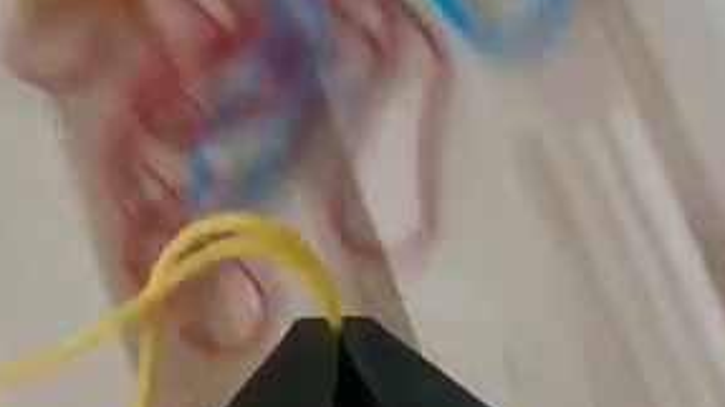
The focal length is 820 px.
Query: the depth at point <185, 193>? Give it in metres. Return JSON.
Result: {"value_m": 0.260}
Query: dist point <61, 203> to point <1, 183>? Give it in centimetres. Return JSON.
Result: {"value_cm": 2.3}
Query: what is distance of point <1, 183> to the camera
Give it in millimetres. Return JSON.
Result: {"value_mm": 261}
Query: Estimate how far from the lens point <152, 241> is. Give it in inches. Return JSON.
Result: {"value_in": 10.2}
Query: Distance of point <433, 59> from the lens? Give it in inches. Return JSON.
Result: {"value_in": 10.5}
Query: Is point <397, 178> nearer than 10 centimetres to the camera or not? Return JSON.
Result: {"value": false}
